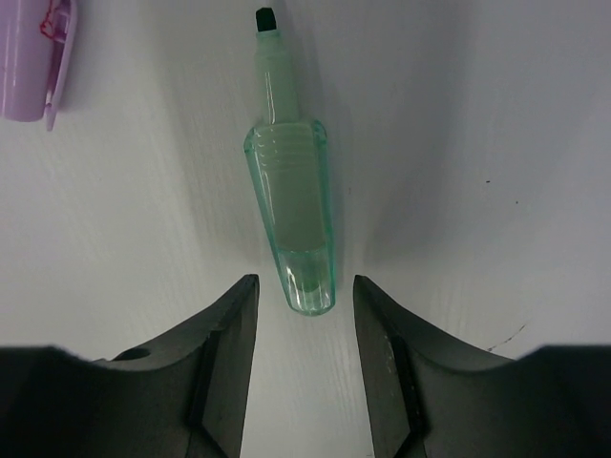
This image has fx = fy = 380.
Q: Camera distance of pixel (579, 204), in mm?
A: 140
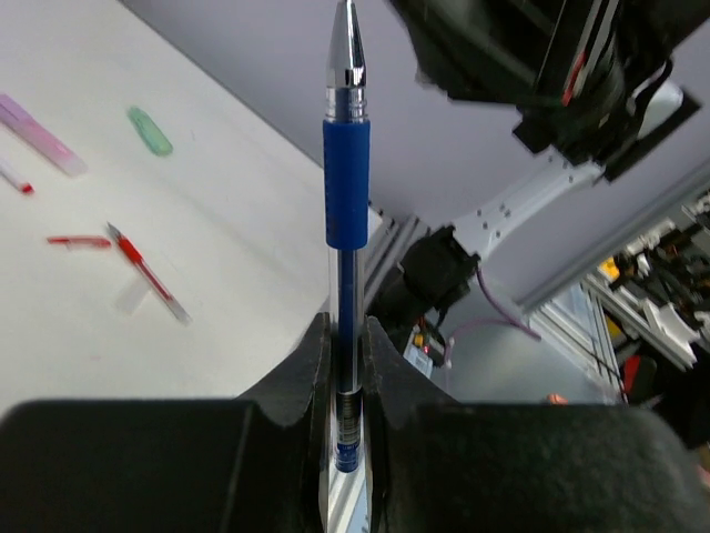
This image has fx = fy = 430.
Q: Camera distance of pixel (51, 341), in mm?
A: 341
